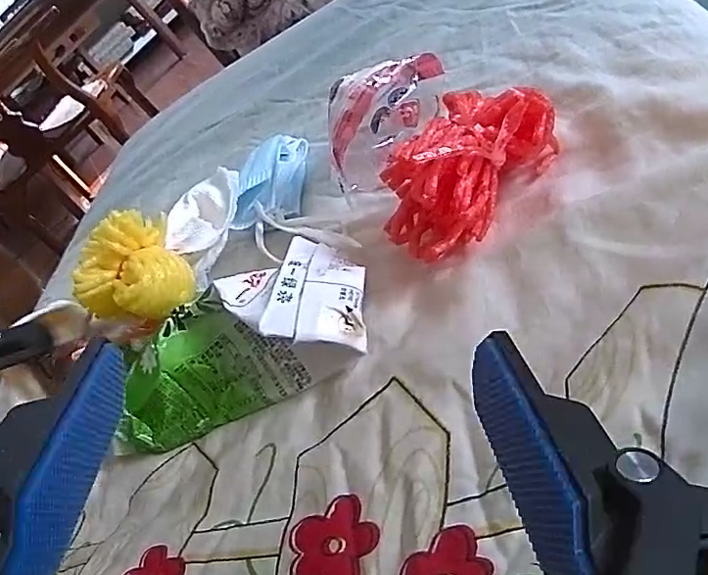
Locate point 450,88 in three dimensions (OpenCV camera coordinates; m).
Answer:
(0.048, -0.095, 0.279)

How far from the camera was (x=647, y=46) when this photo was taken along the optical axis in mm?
216

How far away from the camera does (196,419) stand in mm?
229

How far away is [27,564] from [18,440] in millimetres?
22

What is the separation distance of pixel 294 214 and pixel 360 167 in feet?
0.214

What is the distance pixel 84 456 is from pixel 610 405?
12.5 centimetres

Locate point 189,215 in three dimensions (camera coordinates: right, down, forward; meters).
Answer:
(-0.073, -0.031, 0.260)

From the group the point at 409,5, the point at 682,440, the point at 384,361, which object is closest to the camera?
the point at 682,440

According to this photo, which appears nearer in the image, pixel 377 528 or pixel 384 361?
pixel 377 528

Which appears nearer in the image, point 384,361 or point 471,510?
point 471,510

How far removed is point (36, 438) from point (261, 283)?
139 millimetres

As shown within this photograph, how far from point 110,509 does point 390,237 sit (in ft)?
0.547

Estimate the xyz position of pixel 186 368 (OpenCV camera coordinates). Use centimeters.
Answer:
(-6.3, 3.2, 22.2)

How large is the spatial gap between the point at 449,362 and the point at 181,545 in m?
0.116

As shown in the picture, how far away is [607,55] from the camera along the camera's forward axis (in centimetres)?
22.8

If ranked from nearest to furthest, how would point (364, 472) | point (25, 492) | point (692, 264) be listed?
point (25, 492), point (692, 264), point (364, 472)

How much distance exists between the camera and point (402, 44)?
0.341m

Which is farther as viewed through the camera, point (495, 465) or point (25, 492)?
point (495, 465)

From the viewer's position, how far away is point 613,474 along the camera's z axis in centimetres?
7.5

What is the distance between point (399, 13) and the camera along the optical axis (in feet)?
1.223

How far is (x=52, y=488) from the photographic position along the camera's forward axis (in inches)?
3.06

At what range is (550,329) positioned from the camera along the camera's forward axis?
0.174m

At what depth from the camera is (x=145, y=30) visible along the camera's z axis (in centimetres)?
313.6
